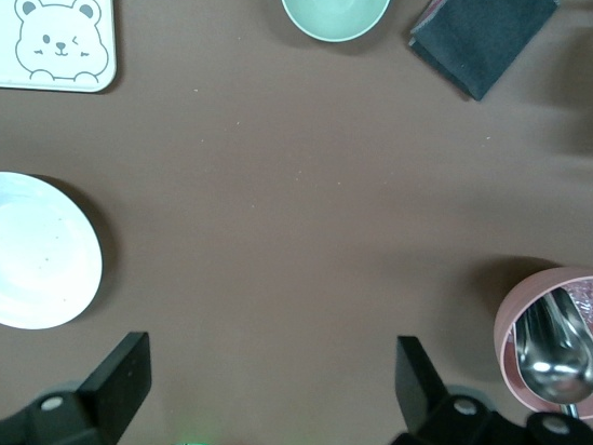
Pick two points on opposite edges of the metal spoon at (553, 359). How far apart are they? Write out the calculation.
True span: about 9.7 cm
Endpoints: (522, 377), (592, 339)
Span in the image = sqrt((592 - 522)^2 + (377 - 339)^2) = 80 px
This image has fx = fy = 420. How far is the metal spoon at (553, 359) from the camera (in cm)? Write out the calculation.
Depth = focal length * true span / span in the image = 420 * 9.7 / 80 = 50.9 cm
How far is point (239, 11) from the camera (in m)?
0.499
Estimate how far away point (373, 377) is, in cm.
62.3
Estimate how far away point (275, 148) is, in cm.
54.0
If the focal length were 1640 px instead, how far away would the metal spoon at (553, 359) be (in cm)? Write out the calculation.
Depth = focal length * true span / span in the image = 1640 * 9.7 / 80 = 198.8 cm
